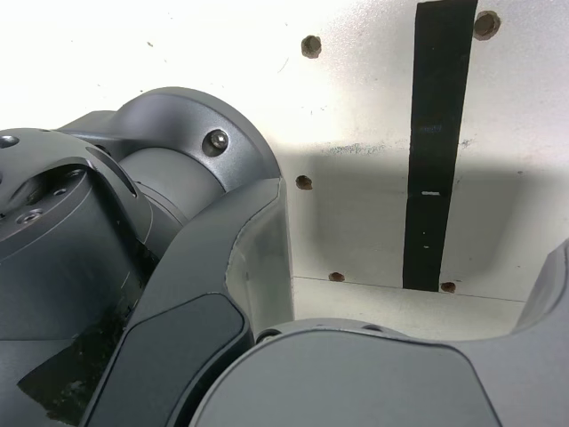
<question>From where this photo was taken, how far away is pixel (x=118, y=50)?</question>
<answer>169 millimeters</answer>
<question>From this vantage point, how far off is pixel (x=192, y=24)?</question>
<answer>152 millimeters</answer>
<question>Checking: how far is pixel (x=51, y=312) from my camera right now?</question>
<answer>93 millimeters</answer>
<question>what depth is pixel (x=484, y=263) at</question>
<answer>183 millimeters</answer>
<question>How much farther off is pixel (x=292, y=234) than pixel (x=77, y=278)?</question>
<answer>113 millimeters</answer>
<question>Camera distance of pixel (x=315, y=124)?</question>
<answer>164 millimeters</answer>
